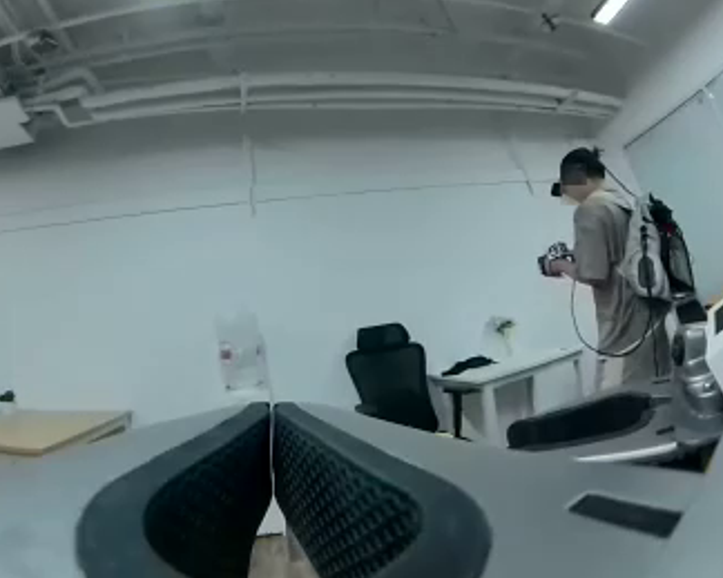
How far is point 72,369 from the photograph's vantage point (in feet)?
5.486

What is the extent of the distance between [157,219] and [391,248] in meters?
1.701

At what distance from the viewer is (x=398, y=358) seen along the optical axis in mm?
2206

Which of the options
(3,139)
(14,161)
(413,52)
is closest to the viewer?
(3,139)

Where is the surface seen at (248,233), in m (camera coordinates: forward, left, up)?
(2.199, 0.764, 0.379)

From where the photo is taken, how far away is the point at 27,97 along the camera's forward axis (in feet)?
4.341

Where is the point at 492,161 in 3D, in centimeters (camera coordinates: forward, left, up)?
(295.4, -121.4, 109.9)

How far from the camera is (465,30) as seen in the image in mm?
2607

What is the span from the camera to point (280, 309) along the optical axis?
2.161 m

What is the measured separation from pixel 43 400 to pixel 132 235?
1320 millimetres

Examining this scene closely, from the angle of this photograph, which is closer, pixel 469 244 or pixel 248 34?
pixel 248 34

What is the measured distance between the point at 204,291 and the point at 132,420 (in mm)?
965

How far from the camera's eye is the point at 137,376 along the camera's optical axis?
1810 millimetres

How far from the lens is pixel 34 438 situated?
3.103 ft

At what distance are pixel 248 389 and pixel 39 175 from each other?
237.8 cm

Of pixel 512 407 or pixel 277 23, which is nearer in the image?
pixel 277 23

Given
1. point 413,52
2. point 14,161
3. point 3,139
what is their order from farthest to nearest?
point 413,52, point 14,161, point 3,139

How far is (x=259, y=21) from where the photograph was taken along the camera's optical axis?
2007 mm

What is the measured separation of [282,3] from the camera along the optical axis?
6.788 feet

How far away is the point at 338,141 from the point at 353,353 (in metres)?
1.635

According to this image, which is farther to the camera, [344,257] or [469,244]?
[469,244]

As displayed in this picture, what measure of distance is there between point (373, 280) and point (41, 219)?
2.540 metres

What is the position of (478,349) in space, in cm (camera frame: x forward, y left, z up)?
(251.6, -84.8, -43.8)
